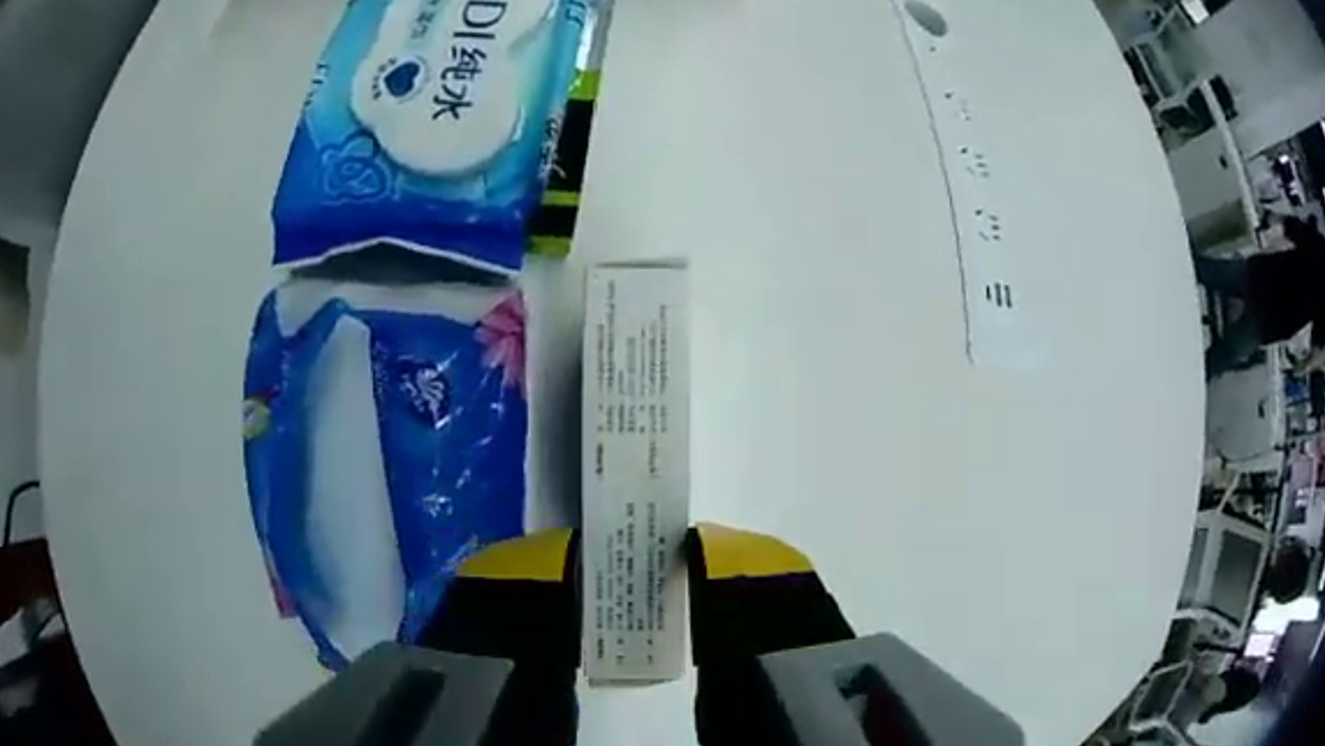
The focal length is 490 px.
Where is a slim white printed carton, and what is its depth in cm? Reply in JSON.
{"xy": [638, 429], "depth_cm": 12.7}
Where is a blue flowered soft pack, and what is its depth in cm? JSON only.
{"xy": [385, 441], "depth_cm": 11.3}
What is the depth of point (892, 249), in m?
0.215
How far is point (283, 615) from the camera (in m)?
0.121
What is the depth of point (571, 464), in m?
0.174
